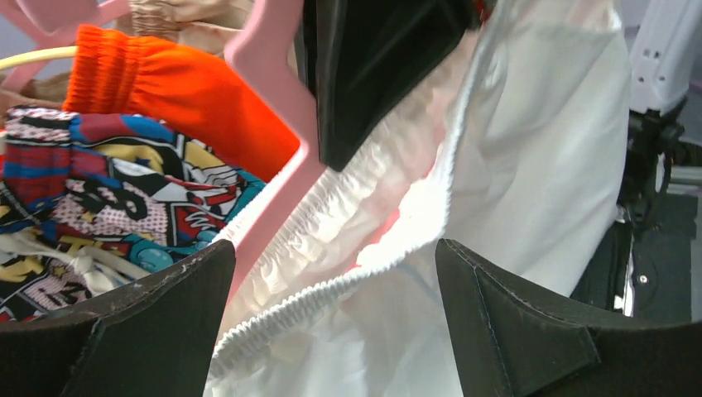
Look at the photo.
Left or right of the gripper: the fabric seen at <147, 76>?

left

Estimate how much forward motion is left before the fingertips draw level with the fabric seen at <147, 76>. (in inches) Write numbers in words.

eight inches

